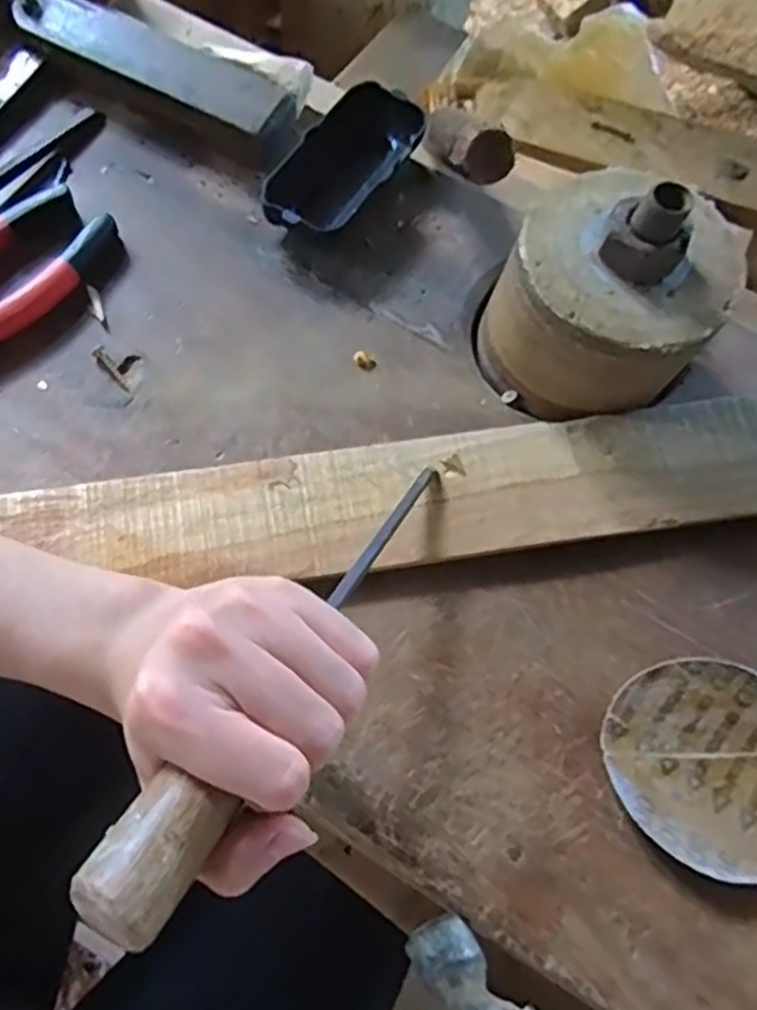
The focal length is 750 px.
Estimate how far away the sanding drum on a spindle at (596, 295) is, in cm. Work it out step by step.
Edge pixels: (492, 288), (744, 286)
Real size ≈ 12.1 cm
Apparent size = sqrt((744 - 492)^2 + (288 - 286)^2) = 252 px
Distance from the camera = focal length * real size / apparent size = 750 * 12.1 / 252 = 36.0 cm
